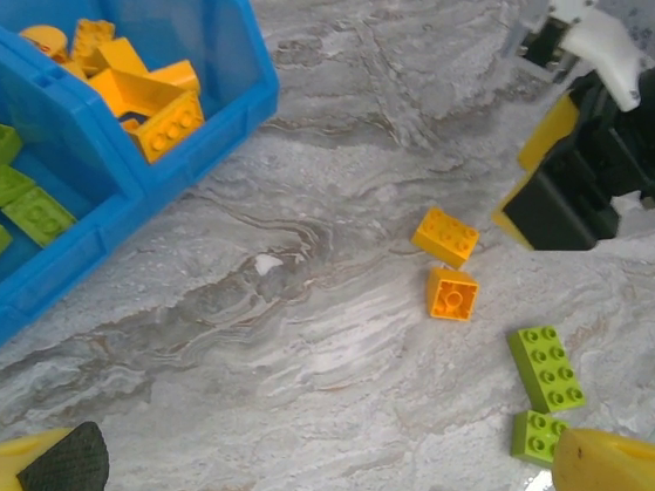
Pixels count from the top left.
If this photo were rotated 360 degrees, which side would the blue tray near column 80, row 155 be on, left or right?
[A] right
[B] left
B
If the camera were rotated 180 degrees about its viewing axis, would the green brick near column 548, row 375 appear to the left of the gripper?
[A] no
[B] yes
B
Compared with the left side of the image, does the right side show more or less of the green brick near column 548, row 375?
[A] more
[B] less
A
